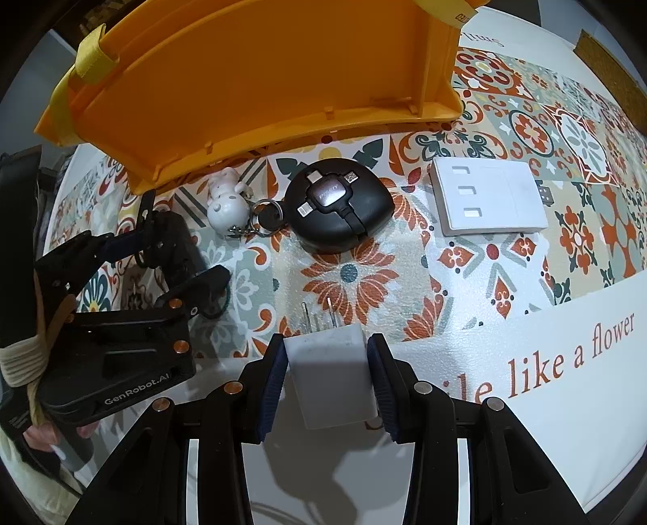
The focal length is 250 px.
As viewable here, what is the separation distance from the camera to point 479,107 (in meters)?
0.14

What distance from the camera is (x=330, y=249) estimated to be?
0.13 meters

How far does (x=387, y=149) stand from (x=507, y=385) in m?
0.17

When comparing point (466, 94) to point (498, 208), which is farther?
point (466, 94)

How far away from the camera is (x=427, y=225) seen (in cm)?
13.8

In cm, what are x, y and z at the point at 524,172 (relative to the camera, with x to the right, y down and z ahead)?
(13.0, -7.0, 11.4)

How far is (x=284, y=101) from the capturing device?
0.13 metres

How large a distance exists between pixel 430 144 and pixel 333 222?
0.10m

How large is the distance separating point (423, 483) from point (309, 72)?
182 millimetres

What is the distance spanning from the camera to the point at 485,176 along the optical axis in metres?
0.12

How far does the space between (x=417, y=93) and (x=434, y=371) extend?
168mm

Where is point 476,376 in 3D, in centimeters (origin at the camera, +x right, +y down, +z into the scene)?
(8.7, 5.8, 11.9)

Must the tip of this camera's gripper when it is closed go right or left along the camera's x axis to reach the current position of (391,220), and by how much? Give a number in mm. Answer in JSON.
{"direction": "right", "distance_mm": 37}

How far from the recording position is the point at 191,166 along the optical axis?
16.0cm

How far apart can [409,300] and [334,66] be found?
0.14m

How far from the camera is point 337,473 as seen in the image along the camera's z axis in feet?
0.40

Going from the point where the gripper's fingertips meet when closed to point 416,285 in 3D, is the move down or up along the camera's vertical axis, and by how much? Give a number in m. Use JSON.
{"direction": "up", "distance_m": 0.033}

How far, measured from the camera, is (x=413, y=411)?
0.07 metres

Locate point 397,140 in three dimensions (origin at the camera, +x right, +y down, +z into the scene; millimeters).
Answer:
(50, -97, 151)

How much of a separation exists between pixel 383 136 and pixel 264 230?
10.7 centimetres

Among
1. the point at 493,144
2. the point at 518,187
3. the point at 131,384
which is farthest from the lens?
the point at 493,144

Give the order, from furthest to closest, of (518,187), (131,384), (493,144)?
1. (493,144)
2. (518,187)
3. (131,384)

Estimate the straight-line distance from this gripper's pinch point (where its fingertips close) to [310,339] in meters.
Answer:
0.03

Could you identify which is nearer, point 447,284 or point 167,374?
point 167,374

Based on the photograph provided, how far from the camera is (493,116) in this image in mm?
142

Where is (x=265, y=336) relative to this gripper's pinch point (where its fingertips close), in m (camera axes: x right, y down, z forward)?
(-0.038, -0.001, 0.015)
